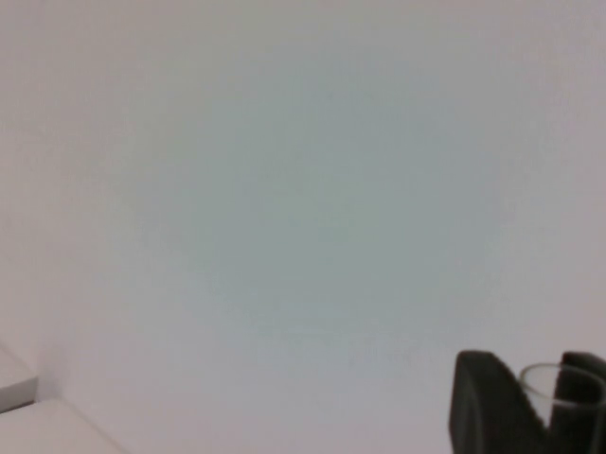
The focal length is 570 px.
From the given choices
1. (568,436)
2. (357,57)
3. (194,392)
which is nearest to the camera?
(568,436)

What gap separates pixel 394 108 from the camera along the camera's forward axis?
340 mm

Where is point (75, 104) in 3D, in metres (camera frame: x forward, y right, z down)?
(0.508, -0.194, -0.114)

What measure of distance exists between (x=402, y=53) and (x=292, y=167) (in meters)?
0.104

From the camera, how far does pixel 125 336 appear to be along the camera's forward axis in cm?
51.9

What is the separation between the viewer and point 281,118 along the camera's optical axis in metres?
0.388

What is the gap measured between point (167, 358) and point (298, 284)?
0.162 meters

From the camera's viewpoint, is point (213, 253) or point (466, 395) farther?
point (213, 253)

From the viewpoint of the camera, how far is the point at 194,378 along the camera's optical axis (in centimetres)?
47.9

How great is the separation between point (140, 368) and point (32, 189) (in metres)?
0.208

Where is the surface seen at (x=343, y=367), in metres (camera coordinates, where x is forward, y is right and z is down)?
(0.393, 0.033, 0.092)

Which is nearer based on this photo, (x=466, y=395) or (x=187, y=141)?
(x=466, y=395)

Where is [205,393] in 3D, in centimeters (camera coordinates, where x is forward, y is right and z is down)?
(47.5, -7.4, 13.3)

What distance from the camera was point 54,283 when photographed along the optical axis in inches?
22.24

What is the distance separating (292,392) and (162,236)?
0.167 metres

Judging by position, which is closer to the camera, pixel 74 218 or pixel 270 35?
pixel 270 35

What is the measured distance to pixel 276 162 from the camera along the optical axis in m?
0.396

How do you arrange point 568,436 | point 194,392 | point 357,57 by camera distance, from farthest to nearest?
point 194,392 > point 357,57 > point 568,436

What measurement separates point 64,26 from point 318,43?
0.261 metres

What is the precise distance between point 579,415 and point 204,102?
1.206 ft

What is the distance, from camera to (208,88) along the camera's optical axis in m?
0.422

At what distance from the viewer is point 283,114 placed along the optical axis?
387 millimetres

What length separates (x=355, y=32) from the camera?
0.349m
